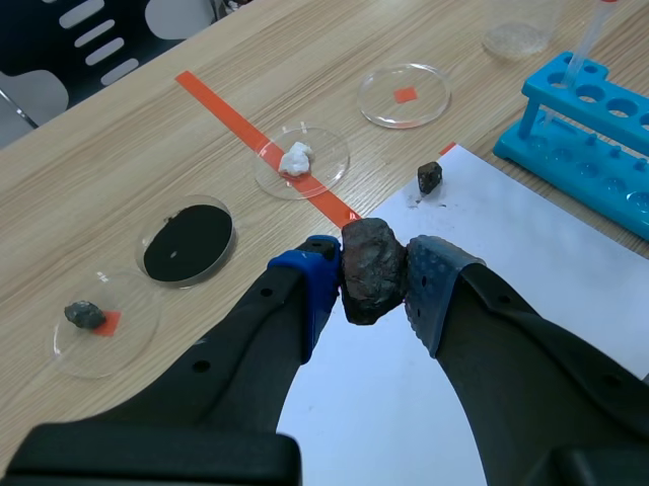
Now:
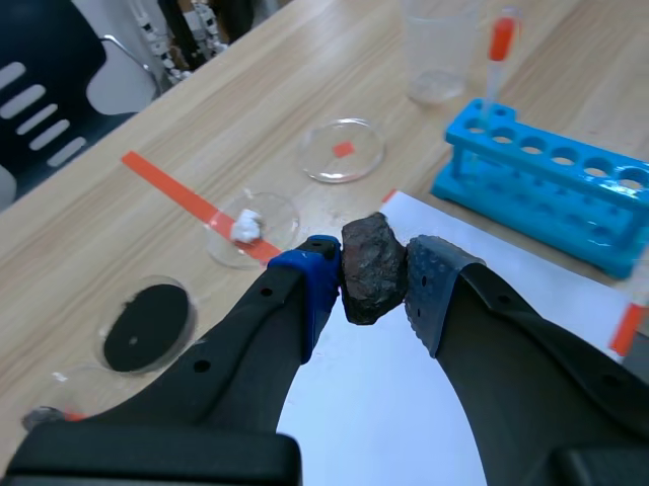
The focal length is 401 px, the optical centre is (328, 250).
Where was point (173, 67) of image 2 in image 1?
[232, 1]
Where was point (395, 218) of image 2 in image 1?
[451, 171]
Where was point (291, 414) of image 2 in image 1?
[319, 346]
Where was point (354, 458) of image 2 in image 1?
[376, 396]
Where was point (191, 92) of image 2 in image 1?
[252, 18]
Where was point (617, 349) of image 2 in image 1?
out of view
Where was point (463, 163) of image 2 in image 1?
[534, 124]
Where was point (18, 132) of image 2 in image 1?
[76, 44]
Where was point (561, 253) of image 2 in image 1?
[624, 231]
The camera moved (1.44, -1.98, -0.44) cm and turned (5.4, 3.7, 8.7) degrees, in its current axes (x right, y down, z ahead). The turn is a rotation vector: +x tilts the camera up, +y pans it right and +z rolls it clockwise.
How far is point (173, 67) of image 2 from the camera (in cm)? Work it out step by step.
Match in image 1: (232, 1)
Lens distortion: small
With the camera's turn undone = (232, 1) rotated by (-5.4, -3.7, -8.7) degrees = (177, 65)
Disparity in x = 177 − 173 = 4 px, too small to triangulate
Depth by eye ≈ 183.3 cm
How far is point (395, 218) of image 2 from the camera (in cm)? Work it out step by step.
Match in image 1: (451, 171)
Lens distortion: small
With the camera's turn undone = (451, 171) rotated by (-5.4, -3.7, -8.7) degrees = (412, 195)
Disparity in y = 195 − 218 = -23 px
Pixels from centre = 195 − 250 = -55 px
Depth = (focal length × move down − pixels from centre × move ahead) ÷ disparity = (401 × (-1.98) − (-55) × (-0.44)) ÷ (-23) = (-793.98 − 24.2) ÷ (-23) = -818.18 ÷ (-23) = 35.6 cm
